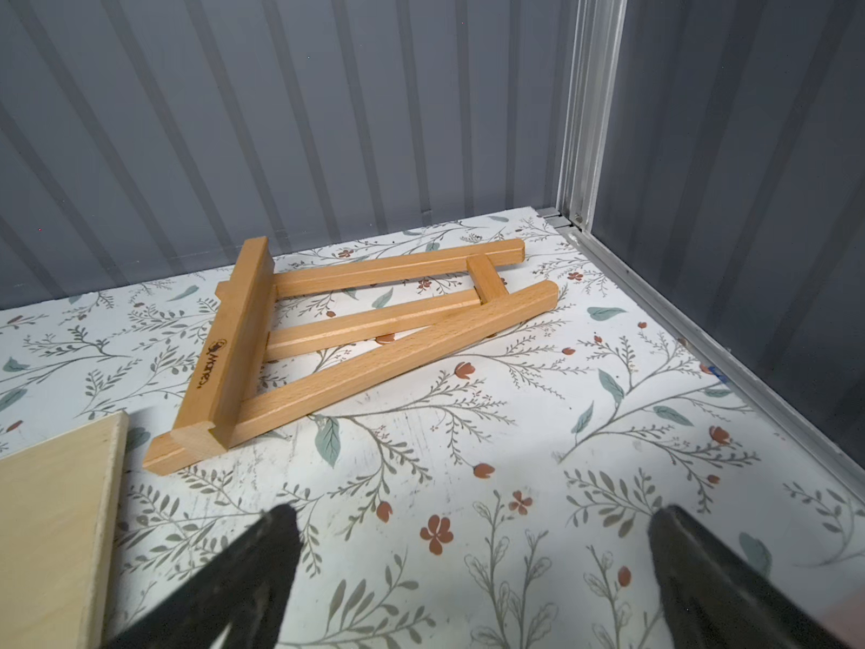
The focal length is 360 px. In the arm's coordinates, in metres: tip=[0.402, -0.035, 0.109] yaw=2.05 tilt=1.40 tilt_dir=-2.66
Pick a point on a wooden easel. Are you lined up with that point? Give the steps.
Wooden easel: pixel (224, 413)
Spot straight below the gripper: (487, 646)
Error right in the image ≈ -0.144 m
Error up in the image ≈ 0.085 m
Image right, in the arm's axes = (cos(yaw), sin(yaw)) = (cos(2.05), sin(2.05)) = (-0.461, 0.887)
Image up, in the arm's axes = (-sin(yaw), cos(yaw)) = (-0.887, -0.461)
Move = error right × image right + error up × image up = -0.144 × (-0.461, 0.887) + 0.085 × (-0.887, -0.461) = (-0.009, -0.167) m
Target = tip + move = (0.402, -0.035) + (-0.009, -0.167) = (0.393, -0.202) m
Distance to move = √((-0.009)² + (-0.167)²) = 0.167 m
Lined up (within 0.02 m)? 0.167 ≥ 0.02, so no
